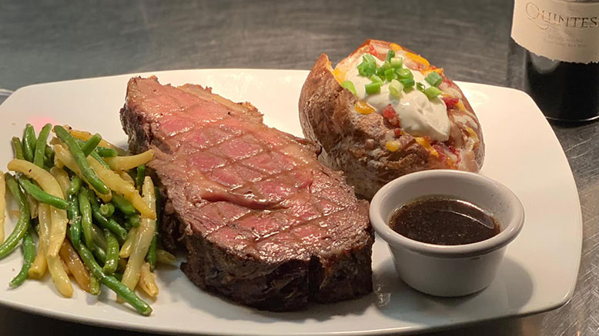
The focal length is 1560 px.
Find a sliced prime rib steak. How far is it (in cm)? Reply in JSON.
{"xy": [249, 201], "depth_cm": 69.6}
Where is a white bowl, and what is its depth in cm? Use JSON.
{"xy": [446, 257], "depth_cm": 65.7}
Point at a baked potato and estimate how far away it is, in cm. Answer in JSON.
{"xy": [387, 116], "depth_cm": 74.0}
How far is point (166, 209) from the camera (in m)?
0.702
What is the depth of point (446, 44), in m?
0.915
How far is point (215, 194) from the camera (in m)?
0.698
